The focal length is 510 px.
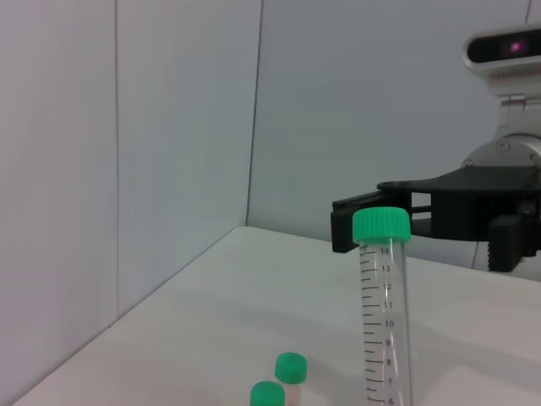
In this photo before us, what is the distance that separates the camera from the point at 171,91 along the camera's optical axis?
1.906ft

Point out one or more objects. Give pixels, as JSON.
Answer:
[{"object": "tube", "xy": [385, 313]}]

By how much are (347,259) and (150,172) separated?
35.8cm

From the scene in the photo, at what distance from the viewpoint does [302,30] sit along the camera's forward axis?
0.794m

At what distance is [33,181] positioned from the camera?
1.336ft

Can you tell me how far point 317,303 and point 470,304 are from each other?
0.209 m

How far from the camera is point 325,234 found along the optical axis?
865mm

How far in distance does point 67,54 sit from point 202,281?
349 millimetres

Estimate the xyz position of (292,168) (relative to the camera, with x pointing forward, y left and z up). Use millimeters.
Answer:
(854, -47, 61)

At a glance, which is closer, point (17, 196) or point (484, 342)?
point (17, 196)

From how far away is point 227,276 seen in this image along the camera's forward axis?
69.7 centimetres

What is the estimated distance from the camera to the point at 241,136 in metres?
0.808

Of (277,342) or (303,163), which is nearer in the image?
(277,342)

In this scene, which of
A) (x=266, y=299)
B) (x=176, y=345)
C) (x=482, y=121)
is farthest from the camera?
(x=482, y=121)

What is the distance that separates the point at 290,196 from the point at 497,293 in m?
0.344

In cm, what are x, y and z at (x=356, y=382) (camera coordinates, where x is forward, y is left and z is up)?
(50.2, -8.8, -17.2)

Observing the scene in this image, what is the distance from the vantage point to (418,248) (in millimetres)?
832

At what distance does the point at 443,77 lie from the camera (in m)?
0.745
